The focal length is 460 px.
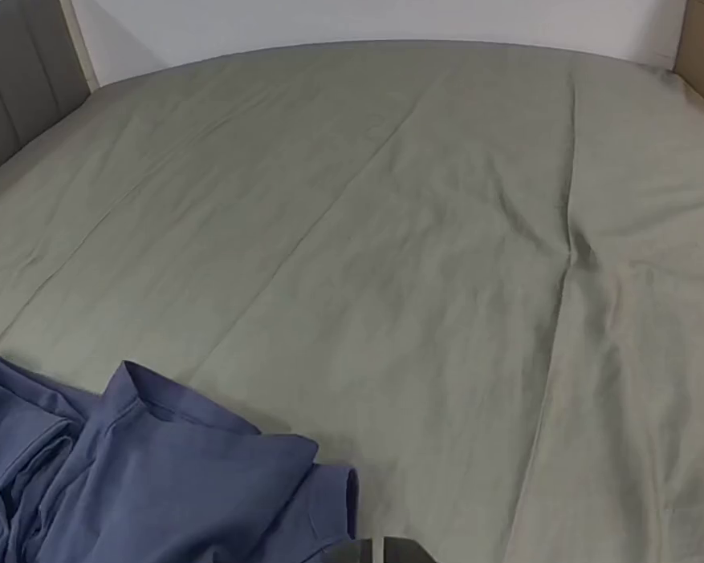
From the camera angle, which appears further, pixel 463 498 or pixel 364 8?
pixel 364 8

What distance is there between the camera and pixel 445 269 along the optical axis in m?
0.353

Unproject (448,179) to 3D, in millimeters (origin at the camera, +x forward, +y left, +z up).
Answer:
(455, -97, 106)

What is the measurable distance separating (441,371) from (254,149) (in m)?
0.401

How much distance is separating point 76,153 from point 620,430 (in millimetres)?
855

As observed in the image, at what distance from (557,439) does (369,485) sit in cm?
11.3

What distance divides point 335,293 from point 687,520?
0.931 ft

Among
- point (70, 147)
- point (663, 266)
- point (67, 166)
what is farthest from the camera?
point (70, 147)

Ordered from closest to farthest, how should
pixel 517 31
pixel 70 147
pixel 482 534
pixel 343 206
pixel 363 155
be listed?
pixel 482 534
pixel 343 206
pixel 363 155
pixel 70 147
pixel 517 31

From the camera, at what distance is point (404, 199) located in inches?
17.08

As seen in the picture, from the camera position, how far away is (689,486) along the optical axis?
0.199 m

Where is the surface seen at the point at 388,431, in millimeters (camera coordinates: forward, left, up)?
(253, -21, -86)

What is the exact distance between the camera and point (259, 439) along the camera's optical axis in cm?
23.7

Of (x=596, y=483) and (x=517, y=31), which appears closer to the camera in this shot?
(x=596, y=483)

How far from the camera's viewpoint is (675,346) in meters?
0.274

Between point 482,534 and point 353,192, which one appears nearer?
point 482,534

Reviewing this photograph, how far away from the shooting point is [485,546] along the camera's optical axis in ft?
0.643

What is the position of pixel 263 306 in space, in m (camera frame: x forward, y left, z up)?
(0.342, 0.067, -0.018)

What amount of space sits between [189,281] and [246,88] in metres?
0.532

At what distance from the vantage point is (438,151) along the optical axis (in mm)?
505

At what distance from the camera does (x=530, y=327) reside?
0.301 metres

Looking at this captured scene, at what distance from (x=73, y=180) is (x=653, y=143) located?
82.1cm

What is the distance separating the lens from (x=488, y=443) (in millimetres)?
240
